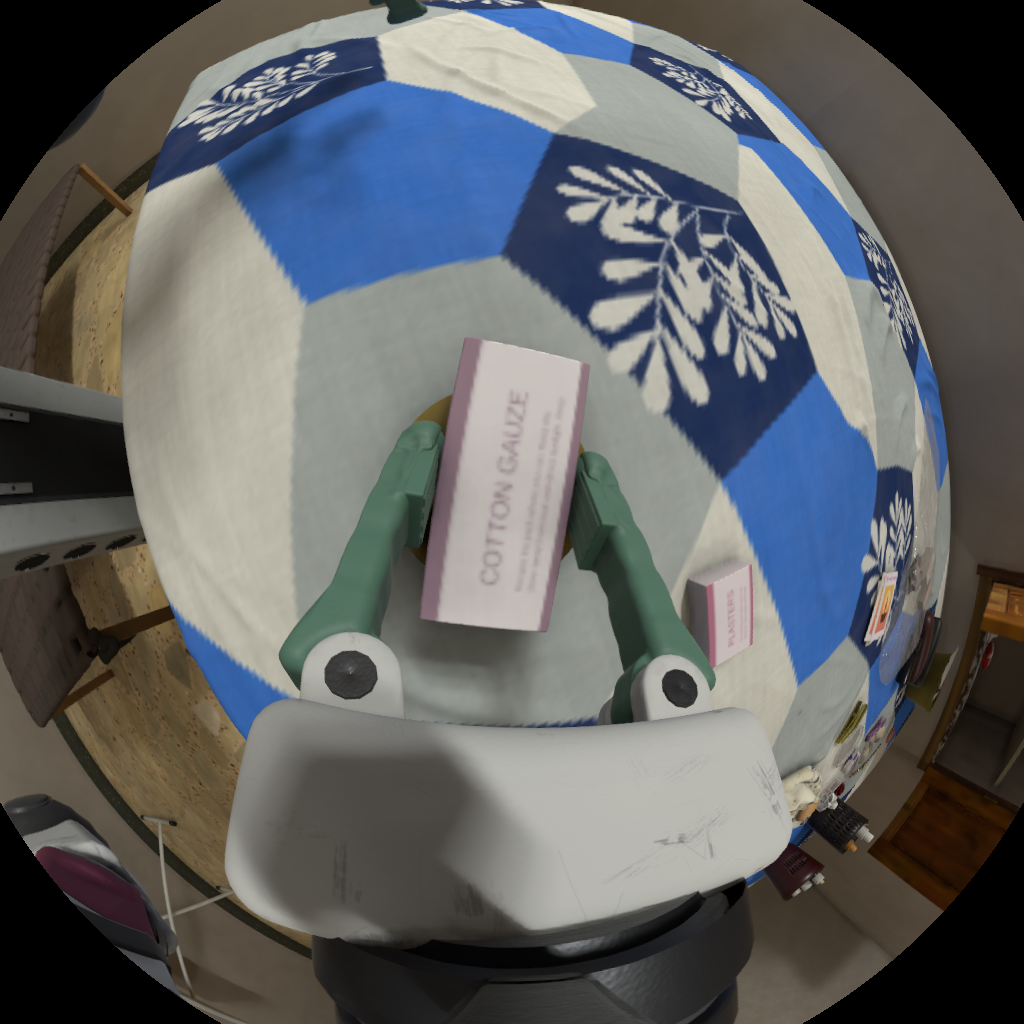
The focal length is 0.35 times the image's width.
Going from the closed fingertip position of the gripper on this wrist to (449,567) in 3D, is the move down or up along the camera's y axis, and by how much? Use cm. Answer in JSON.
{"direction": "down", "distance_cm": 3.5}

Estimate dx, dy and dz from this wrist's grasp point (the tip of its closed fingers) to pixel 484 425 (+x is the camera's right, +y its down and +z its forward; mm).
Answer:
(-7, -15, -14)

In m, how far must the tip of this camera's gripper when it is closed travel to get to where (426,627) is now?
0.099

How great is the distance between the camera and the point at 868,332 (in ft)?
0.793

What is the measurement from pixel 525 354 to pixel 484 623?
10.0 cm

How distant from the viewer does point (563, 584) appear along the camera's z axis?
0.190m

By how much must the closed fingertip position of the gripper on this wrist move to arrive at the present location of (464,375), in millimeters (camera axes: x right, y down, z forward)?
(-14, -33, -16)

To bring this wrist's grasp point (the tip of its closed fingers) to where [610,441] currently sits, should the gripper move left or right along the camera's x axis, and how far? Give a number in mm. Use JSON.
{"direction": "right", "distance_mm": 57}

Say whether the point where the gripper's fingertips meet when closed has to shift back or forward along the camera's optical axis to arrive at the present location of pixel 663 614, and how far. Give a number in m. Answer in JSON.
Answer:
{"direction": "back", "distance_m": 0.053}

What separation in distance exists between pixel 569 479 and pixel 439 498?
0.047 metres

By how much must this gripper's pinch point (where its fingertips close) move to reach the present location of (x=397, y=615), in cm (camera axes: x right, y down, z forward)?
(-5.8, 7.0, 4.1)

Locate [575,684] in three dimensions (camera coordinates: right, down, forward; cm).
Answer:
(3.9, 10.5, 19.7)

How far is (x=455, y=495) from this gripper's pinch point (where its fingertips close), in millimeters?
24

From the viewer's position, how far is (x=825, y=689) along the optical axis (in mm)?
256

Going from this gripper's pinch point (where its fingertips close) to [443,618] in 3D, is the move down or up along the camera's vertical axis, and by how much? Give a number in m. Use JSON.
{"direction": "down", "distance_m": 0.054}

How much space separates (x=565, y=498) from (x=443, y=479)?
0.044 meters

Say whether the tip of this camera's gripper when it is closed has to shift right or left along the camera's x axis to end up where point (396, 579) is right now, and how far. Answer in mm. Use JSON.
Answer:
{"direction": "left", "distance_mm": 57}

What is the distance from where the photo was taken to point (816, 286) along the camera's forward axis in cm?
22.0

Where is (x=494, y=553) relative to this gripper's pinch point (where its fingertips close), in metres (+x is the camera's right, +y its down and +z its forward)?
(-0.004, 0.030, -0.010)

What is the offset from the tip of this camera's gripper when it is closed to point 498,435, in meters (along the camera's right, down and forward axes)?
(-0.002, -0.011, -0.013)
